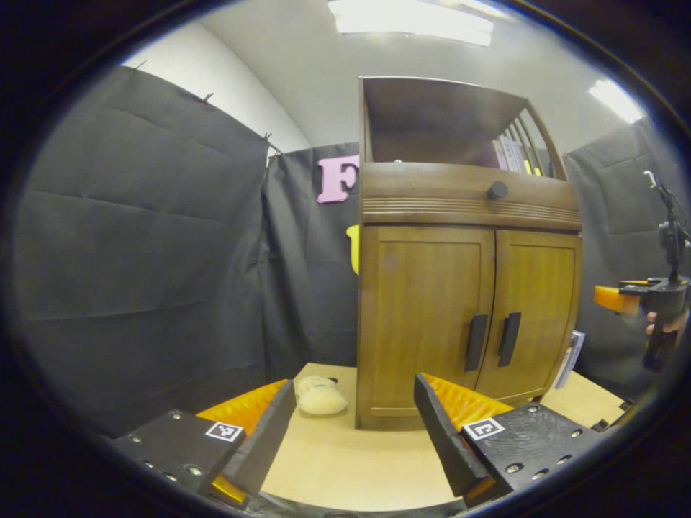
(1) Need depth of the surface at 263,425 from the camera.
Solution: approximately 70 mm
(2) Depth of the surface at 455,419 from the viewer?
Solution: approximately 70 mm
(3) Is the surface at 240,418 nearer than 30 mm to the camera or not?
Solution: no
(4) Length of the straight line joining the surface at 433,388 and the surface at 263,425?
Solution: approximately 93 mm
(5) What's the as-the-crow-flies distance from the surface at 232,407 to the surface at 443,418?
Solution: approximately 101 mm
